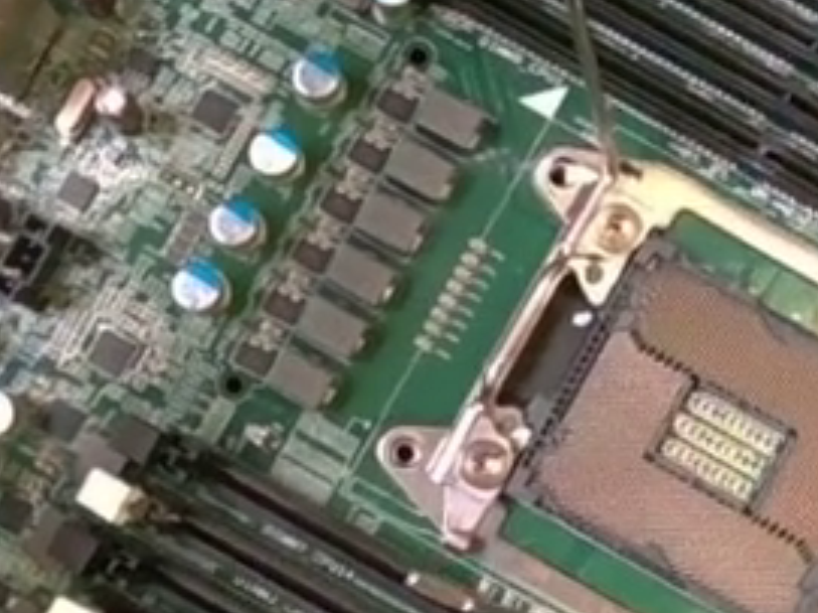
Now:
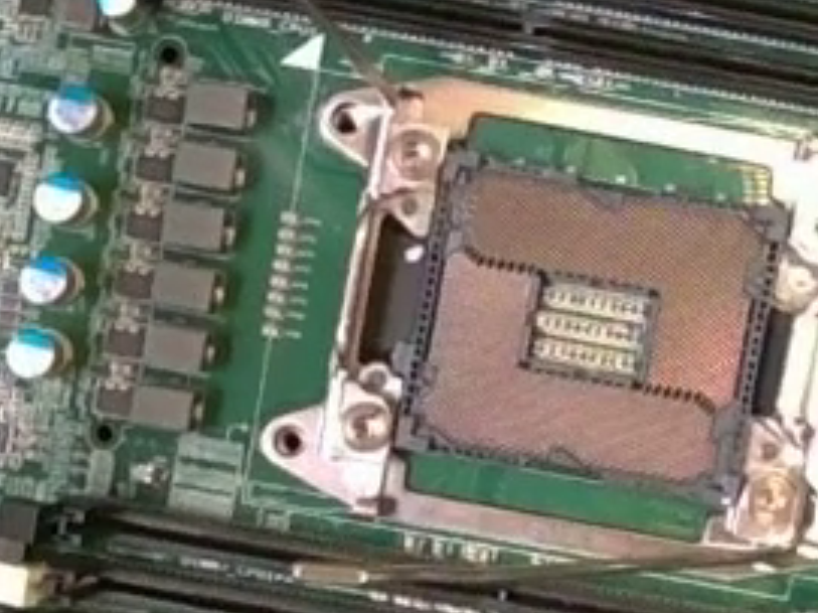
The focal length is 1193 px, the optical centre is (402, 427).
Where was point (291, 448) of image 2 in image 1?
[403, 459]
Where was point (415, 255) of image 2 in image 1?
[582, 320]
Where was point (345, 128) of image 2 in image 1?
[557, 180]
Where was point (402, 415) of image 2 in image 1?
[521, 464]
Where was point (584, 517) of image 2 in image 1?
out of view
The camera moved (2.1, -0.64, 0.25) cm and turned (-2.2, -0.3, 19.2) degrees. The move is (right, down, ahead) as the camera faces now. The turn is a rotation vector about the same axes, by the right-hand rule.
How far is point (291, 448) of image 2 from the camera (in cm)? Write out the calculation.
Same point in image 1: (403, 459)
Lens distortion: small
With the camera's turn undone = (403, 459) rotated by (2.2, 0.3, -19.2) degrees = (412, 411)
Disparity in x = 412 - 291 = 121 px
Pixels from centre = 412 - 402 = 10 px
Depth = (focal length × move right - pixels from centre × move ahead) / disparity = (1193 × 2.1 - 10 × 0.25) / 121 = (2505.3 - 2.5) / 121 = 2502.8 / 121 = 20.7 cm
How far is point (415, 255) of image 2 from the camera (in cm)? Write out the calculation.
Same point in image 1: (582, 320)
Lens distortion: small
With the camera's turn undone = (582, 320) rotated by (2.2, 0.3, -19.2) degrees = (536, 220)
Disparity in x = 536 - 415 = 121 px
Pixels from centre = 536 - 402 = 134 px
Depth = (focal length × move right - pixels from centre × move ahead) / disparity = (1193 × 2.1 - 134 × 0.25) / 121 = (2505.3 - 33.5) / 121 = 2471.8 / 121 = 20.4 cm
